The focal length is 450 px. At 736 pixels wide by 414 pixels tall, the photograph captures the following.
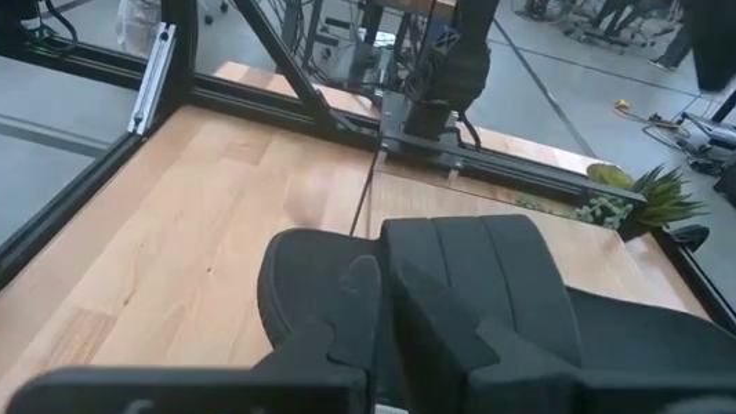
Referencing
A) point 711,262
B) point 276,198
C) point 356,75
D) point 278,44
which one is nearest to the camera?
point 276,198

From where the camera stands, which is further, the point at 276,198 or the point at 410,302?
the point at 276,198

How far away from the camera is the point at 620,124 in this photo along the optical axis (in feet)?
11.867

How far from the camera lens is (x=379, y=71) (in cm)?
303.6

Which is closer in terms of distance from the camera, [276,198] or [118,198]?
[118,198]

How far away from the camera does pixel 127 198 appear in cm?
45.2

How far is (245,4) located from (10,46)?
0.340m

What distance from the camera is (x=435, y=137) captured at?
649mm

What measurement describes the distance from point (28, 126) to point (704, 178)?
419.0cm

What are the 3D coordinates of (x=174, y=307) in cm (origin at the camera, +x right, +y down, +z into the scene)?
(-16.3, 8.4, 36.5)

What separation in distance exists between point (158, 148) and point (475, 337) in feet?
1.812

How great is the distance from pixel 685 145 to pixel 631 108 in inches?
24.53

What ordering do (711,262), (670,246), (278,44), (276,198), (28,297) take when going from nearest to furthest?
1. (28,297)
2. (276,198)
3. (278,44)
4. (670,246)
5. (711,262)

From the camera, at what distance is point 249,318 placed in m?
0.378

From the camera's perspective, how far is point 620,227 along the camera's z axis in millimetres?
601

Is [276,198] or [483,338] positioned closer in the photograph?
[483,338]

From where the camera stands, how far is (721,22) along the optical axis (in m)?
0.288

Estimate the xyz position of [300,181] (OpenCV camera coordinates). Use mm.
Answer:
(-86, -32, 563)

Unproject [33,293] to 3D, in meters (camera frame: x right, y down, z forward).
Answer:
(-0.267, 0.069, 0.336)

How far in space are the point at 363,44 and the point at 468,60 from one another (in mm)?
2590

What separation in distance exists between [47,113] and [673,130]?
4264 millimetres

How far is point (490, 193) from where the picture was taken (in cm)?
65.2

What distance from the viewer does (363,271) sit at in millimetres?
99
